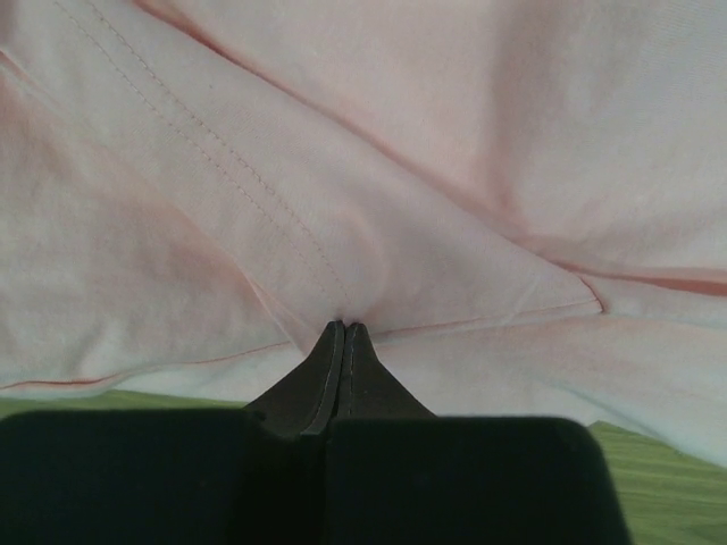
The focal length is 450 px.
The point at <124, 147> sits 147 millimetres from the camera.
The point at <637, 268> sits 157 millimetres from the camera.
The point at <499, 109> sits 138 millimetres from the camera.
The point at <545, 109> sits 134 millimetres from the camera.
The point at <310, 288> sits 158 millimetres from the camera.
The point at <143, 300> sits 161 millimetres from the camera.
